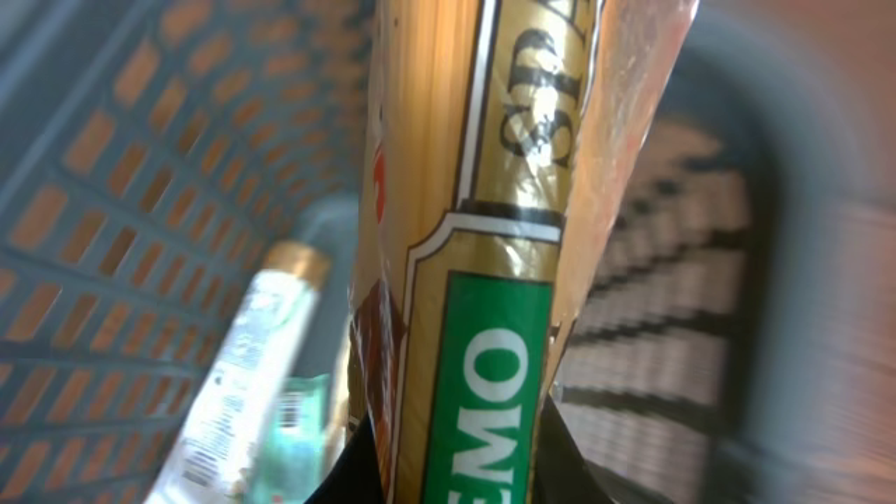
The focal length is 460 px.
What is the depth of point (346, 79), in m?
0.259
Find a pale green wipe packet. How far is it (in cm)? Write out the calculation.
Pixel: (287, 473)
Opposite edges: (268, 434), (324, 449)
Apparent span = √((324 - 268)² + (449 - 434)²) = 58 px
Real span ≈ 4.2 cm
Distance = focal length × real span / apparent span = 460 × 4.2 / 58 = 33.3 cm
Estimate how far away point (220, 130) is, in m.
0.258
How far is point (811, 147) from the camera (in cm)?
15.2
